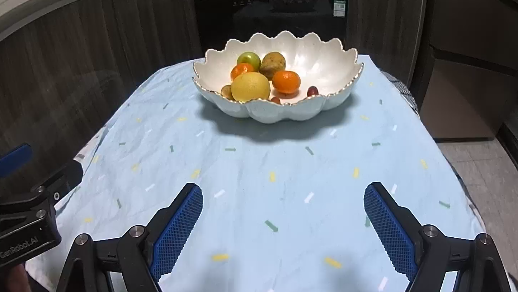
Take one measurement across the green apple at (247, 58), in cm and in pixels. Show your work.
Real span: about 4.6 cm
Opposite edges: (239, 55), (261, 64)
Span in pixels = sqrt((261 - 239)^2 + (64 - 55)^2) = 24 px
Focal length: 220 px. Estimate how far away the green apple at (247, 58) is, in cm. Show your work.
Distance from the camera = focal length * real span / span in pixels = 220 * 4.6 / 24 = 42.2 cm
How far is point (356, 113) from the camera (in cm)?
33.8
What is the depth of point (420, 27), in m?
0.723
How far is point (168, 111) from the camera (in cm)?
35.9
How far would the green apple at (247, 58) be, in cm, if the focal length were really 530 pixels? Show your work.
Distance from the camera = focal length * real span / span in pixels = 530 * 4.6 / 24 = 101.6 cm
